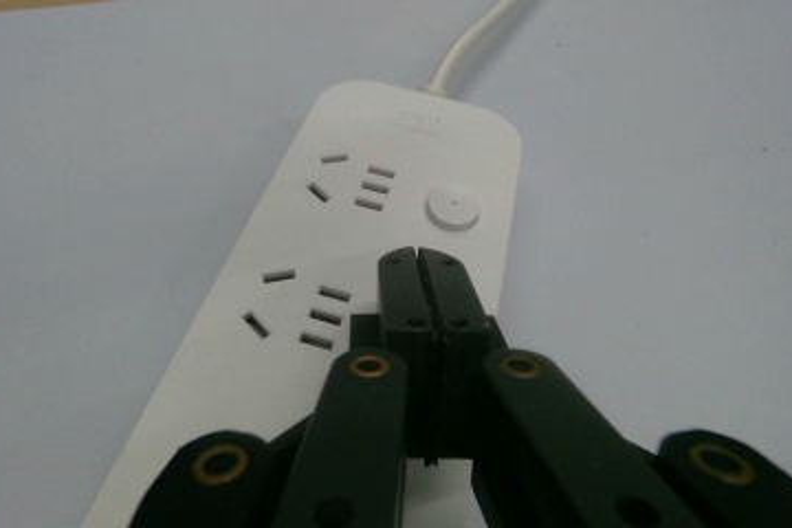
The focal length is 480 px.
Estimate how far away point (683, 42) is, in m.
0.248
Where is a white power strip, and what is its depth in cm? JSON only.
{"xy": [394, 179], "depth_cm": 13.7}
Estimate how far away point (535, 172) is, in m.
0.188
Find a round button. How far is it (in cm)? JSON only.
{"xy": [454, 205], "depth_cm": 13.1}
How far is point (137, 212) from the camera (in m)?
0.163
